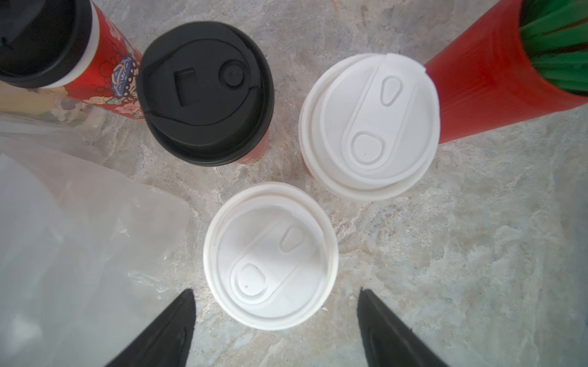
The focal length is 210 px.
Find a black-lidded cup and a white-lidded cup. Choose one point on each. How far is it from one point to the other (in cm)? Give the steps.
Black-lidded cup: pixel (205, 83), depth ≈ 13.2 cm
White-lidded cup: pixel (370, 124), depth ≈ 12.9 cm
Difference in the image plane ≈ 10.8 cm
Depth difference = 13.2 - 12.9 = 0.3 cm
Total distance = √(difference in the image plane² + depth difference²) = √(10.8² + 0.3²) = 10.8 cm
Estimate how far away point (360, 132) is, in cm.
13.0
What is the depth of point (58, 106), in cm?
25.4
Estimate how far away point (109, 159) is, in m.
0.313
